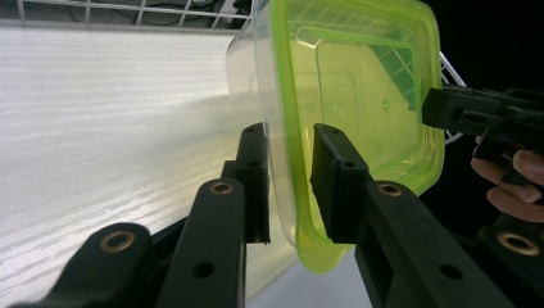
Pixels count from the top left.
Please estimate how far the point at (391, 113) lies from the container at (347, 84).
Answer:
roughly 45 mm
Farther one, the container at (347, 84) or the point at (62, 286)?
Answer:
the container at (347, 84)
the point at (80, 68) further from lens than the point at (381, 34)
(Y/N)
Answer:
Y
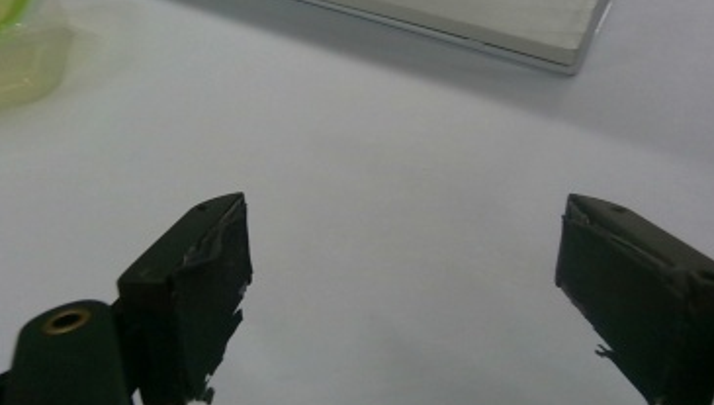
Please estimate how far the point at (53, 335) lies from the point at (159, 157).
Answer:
roughly 180 mm
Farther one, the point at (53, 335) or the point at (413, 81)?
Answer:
the point at (413, 81)
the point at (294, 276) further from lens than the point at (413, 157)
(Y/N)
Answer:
N
